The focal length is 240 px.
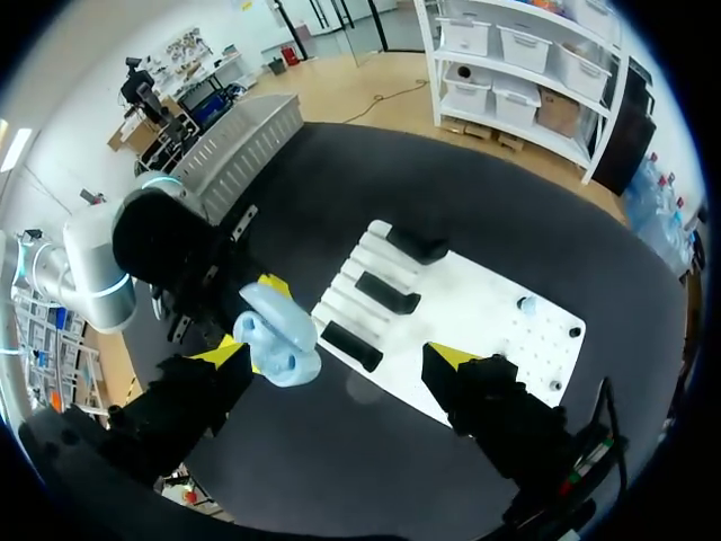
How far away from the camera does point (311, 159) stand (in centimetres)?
38.4

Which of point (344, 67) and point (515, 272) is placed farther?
point (344, 67)

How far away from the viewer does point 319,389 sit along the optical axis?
0.229 meters

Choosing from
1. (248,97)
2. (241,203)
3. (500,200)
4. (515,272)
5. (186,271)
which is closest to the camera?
(186,271)

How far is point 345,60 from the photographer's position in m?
2.452

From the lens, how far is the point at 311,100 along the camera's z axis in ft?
6.756

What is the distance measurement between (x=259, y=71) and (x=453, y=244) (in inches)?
187.77

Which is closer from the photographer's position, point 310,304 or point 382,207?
point 310,304

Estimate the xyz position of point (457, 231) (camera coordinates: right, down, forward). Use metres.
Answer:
(0.130, -0.036, 0.255)

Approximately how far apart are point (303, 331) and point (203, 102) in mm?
3935

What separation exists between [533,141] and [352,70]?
2279 mm

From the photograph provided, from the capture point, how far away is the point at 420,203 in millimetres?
285

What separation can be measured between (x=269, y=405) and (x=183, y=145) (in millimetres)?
2335

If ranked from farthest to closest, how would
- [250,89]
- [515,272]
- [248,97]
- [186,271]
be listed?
[250,89], [248,97], [515,272], [186,271]

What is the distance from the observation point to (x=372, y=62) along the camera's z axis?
7.226 feet

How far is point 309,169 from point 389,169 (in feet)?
0.441

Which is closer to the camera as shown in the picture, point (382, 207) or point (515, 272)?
point (515, 272)

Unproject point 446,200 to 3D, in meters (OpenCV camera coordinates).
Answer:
(0.128, -0.080, 0.276)

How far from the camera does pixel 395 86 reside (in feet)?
5.870

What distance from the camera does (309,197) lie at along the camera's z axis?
345mm

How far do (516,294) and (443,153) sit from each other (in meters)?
0.228

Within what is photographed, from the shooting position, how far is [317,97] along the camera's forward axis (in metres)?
2.059

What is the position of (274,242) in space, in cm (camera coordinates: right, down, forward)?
(-10.1, -2.8, 32.8)
